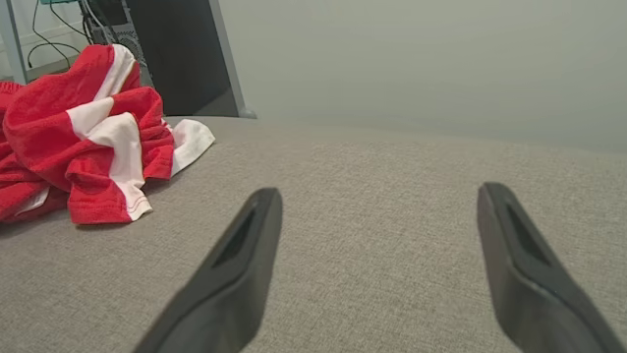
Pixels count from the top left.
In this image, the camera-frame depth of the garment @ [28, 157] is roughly 15.7 inches.
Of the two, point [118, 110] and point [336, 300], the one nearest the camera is point [336, 300].
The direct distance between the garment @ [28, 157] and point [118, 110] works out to 3.1 inches.
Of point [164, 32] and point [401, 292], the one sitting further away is point [164, 32].
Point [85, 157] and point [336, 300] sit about 9.7 inches from each other.
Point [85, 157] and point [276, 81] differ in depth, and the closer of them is point [85, 157].
